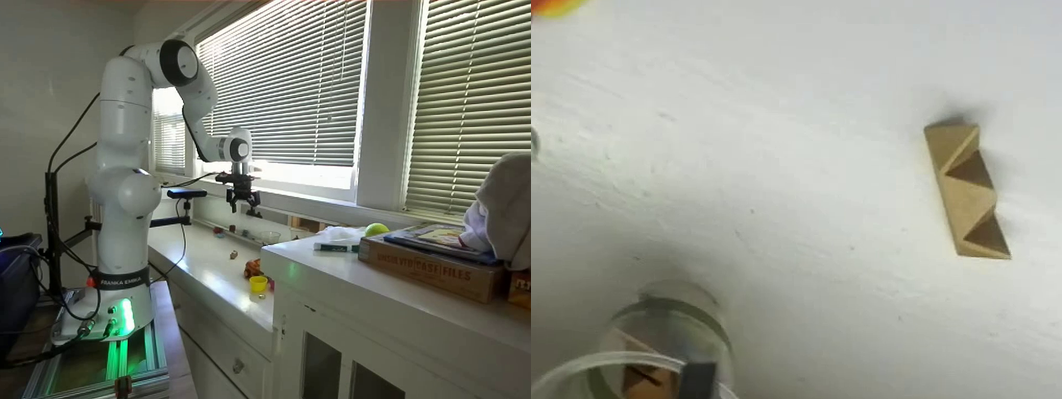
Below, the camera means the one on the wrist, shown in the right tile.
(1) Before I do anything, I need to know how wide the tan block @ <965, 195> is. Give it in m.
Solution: about 0.023 metres
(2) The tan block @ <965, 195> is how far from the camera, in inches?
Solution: about 13.0 inches
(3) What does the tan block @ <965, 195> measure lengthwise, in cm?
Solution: about 6.5 centimetres
